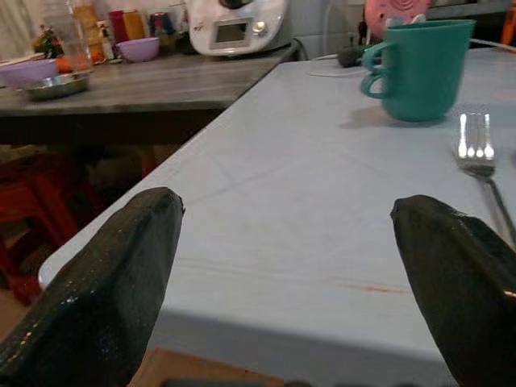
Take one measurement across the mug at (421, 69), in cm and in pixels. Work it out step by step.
Actual size ≈ 8.9 cm
Opposite edges: (364, 66), (463, 72)
Size in pixels = √((463 - 364)² + (72 - 66)²) = 99 px
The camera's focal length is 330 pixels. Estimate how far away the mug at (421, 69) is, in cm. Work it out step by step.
Depth = focal length · actual size / size in pixels = 330 · 8.9 / 99 = 29.7 cm
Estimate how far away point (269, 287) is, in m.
0.16
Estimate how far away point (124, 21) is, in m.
1.14
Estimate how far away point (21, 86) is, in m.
0.81
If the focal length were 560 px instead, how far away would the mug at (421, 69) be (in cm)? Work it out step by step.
Depth = focal length · actual size / size in pixels = 560 · 8.9 / 99 = 50.3 cm
